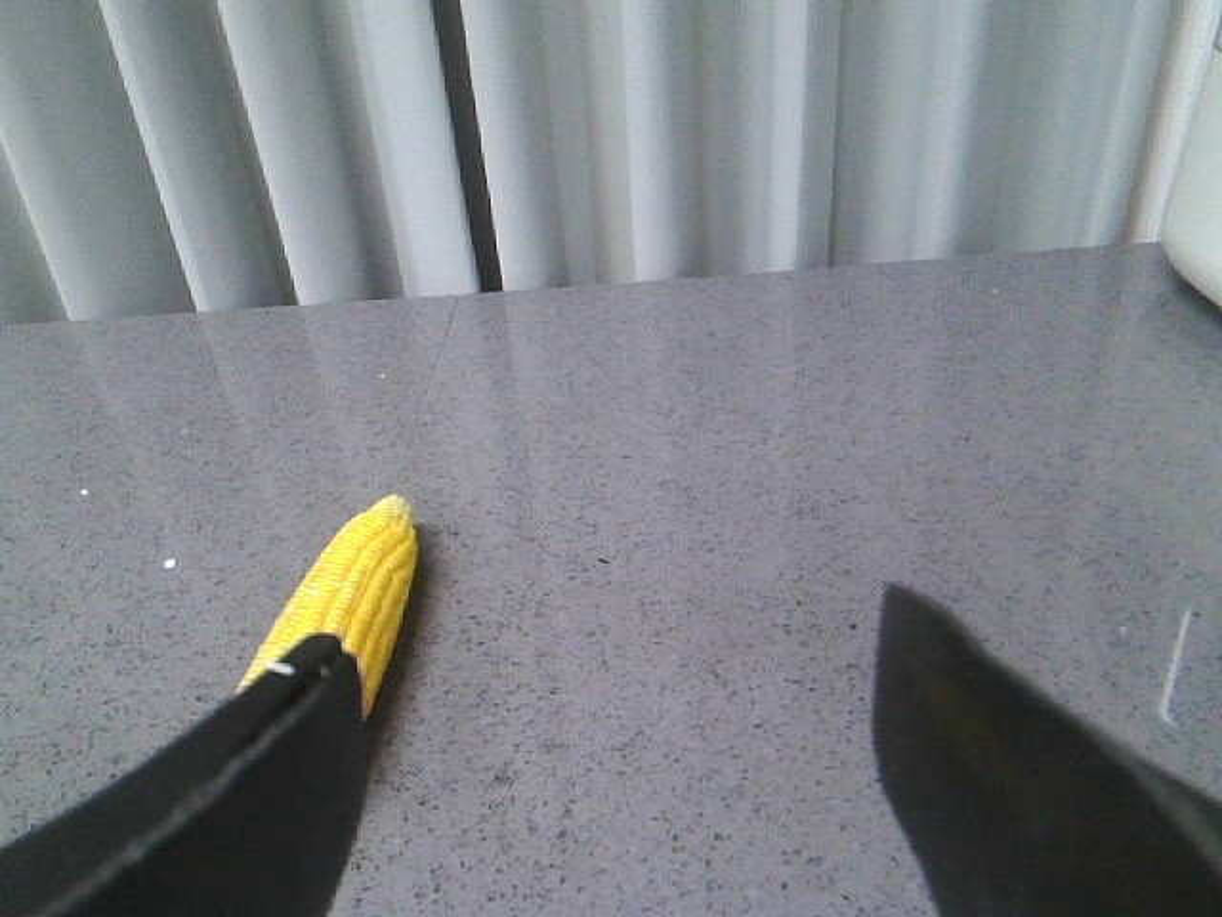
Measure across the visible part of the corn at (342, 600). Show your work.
Physical span ≈ 4.8 cm
Edge pixels: (298, 584), (402, 622)
Span in the image = √((402 - 298)² + (622 - 584)²) = 111 px
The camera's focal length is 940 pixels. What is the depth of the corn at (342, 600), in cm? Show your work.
Depth = focal length × physical span / span in the image = 940 × 4.8 / 111 = 40.6 cm
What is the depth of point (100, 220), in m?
0.770
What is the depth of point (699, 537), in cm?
48.8
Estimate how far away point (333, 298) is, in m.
0.805
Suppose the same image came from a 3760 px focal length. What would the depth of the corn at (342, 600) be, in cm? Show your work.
Depth = focal length × physical span / span in the image = 3760 × 4.8 / 111 = 162.6 cm
